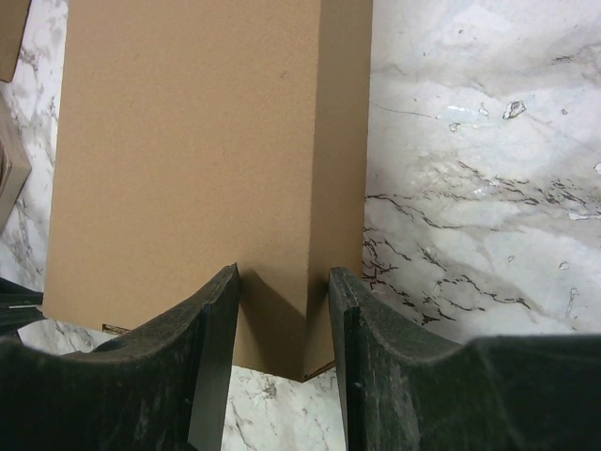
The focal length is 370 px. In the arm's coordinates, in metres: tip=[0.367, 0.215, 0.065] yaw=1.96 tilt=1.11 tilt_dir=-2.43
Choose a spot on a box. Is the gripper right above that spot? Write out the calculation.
Box: at (15, 168)
Where the gripper would land: (285, 272)
Error right in the image ≈ -0.388 m
Error up in the image ≈ 0.117 m
Image right, in the arm's axes = (cos(yaw), sin(yaw)) = (cos(1.96), sin(1.96)) = (-0.379, 0.925)
Image up, in the arm's axes = (-sin(yaw), cos(yaw)) = (-0.925, -0.379)
Move = error right × image right + error up × image up = -0.388 × (-0.379, 0.925) + 0.117 × (-0.925, -0.379) = (0.039, -0.403) m
Target = tip + move = (0.367, 0.215) + (0.039, -0.403) = (0.406, -0.188) m
Distance to move = √(0.039² + (-0.403)²) = 0.405 m
Lined up (within 0.02 m)? 0.405 ≥ 0.02, so no
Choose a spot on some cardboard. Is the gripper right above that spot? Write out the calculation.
Cardboard: at (213, 127)
Where the gripper would land: (285, 272)
Error right in the image ≈ -0.032 m
Error up in the image ≈ 0.064 m
Image right, in the arm's axes = (cos(yaw), sin(yaw)) = (cos(1.96), sin(1.96)) = (-0.379, 0.925)
Image up, in the arm's axes = (-sin(yaw), cos(yaw)) = (-0.925, -0.379)
Move = error right × image right + error up × image up = -0.032 × (-0.379, 0.925) + 0.064 × (-0.925, -0.379) = (-0.047, -0.054) m
Target = tip + move = (0.367, 0.215) + (-0.047, -0.054) = (0.320, 0.161) m
Distance to move = √((-0.047)² + (-0.054)²) = 0.072 m
Lined up (within 0.02 m)? 0.072 ≥ 0.02, so no
